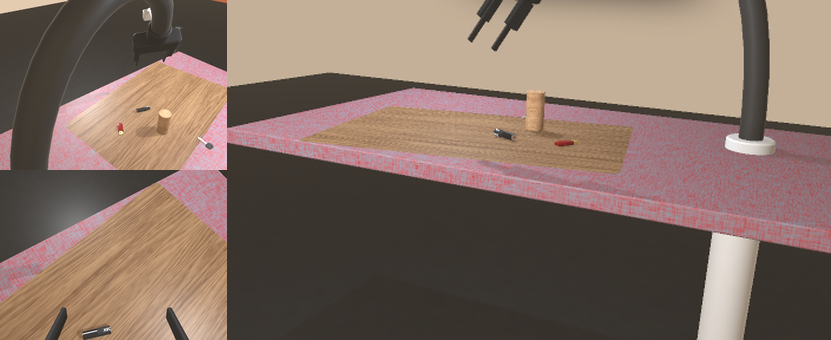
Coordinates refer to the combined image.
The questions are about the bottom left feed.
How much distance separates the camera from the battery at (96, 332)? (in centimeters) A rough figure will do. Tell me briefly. 27 centimeters or so.
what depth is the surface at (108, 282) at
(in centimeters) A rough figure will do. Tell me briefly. Estimated at 31 centimeters.
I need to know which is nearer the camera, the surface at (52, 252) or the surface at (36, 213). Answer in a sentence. The surface at (52, 252) is nearer.
